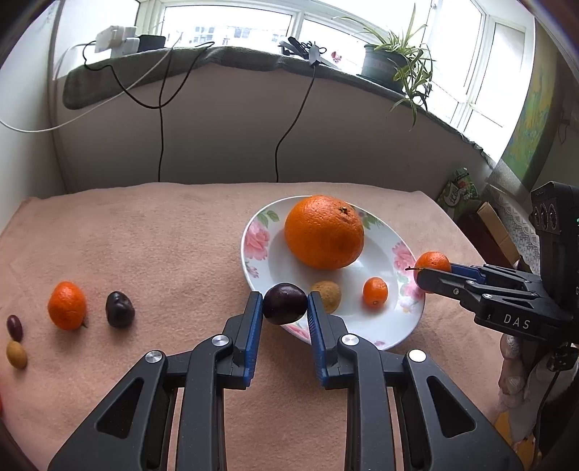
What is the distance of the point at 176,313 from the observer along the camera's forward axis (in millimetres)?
151

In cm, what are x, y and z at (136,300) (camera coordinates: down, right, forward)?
(4.8, -12.2, 14.8)

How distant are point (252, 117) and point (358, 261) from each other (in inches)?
12.06

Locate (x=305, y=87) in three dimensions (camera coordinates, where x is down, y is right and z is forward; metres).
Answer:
(-0.283, 0.038, 0.340)

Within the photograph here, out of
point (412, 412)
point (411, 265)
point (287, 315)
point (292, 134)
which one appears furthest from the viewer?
point (292, 134)

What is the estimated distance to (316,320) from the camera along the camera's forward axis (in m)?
0.09

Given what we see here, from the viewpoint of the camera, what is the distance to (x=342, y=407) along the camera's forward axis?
0.395ft

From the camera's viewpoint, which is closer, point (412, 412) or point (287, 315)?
point (412, 412)

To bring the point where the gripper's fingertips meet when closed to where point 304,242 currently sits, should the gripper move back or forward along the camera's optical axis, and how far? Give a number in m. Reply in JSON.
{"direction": "forward", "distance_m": 0.050}

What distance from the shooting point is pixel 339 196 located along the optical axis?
32.4 cm

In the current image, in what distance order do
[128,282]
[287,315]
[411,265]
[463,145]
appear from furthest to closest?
1. [463,145]
2. [411,265]
3. [128,282]
4. [287,315]

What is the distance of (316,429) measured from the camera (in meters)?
0.11

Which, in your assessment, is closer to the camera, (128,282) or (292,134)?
(128,282)

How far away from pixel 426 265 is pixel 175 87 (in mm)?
423

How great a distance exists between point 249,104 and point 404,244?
331 millimetres

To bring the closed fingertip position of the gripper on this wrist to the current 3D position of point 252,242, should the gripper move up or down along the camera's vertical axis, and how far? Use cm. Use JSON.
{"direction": "up", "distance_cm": 3.3}

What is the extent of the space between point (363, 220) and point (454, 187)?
0.69 m

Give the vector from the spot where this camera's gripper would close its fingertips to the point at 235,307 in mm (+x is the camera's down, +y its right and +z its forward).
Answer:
(18, -39, 39)

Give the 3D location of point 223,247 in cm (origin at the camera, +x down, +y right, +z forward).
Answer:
(0.6, -5.9, 20.8)

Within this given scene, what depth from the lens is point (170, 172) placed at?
0.37 meters

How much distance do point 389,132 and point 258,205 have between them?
41.4 centimetres

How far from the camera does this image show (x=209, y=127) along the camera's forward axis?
34.1 cm

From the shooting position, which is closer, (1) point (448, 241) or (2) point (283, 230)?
(2) point (283, 230)

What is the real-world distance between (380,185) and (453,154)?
351 millimetres

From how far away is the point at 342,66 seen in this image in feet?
2.81

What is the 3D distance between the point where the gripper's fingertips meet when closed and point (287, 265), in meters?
0.07

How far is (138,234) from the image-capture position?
19.4 cm
